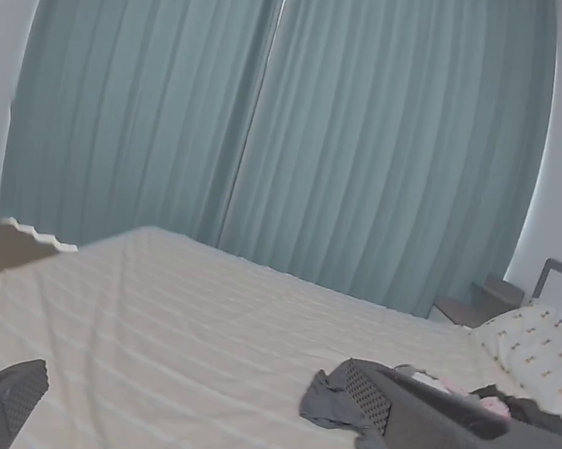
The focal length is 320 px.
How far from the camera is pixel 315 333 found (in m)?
1.021

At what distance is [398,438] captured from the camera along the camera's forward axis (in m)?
0.077

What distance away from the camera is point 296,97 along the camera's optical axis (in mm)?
1620

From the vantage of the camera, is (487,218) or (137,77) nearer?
(137,77)

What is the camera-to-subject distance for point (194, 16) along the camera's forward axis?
1527mm

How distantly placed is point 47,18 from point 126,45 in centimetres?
68.1

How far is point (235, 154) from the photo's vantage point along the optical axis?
1.665 metres

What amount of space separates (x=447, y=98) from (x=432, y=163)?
1.168ft

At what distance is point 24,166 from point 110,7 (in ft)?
3.906

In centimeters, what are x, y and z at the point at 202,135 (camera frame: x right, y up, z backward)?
(-41.3, 47.9, -164.5)

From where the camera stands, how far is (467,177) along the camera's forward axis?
1.703m

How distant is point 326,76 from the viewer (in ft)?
5.261

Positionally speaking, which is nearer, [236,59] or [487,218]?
[236,59]

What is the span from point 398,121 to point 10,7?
2.407 metres

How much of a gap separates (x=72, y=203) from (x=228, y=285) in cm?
126.9

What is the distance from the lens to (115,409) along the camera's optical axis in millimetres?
447

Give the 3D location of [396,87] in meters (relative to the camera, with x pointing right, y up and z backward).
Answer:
(0.636, 0.703, -1.616)

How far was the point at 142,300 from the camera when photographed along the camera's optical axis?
829mm

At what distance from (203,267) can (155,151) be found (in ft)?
2.662

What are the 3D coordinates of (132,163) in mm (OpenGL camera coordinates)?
(-833, 349, -1666)

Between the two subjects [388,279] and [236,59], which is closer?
[236,59]
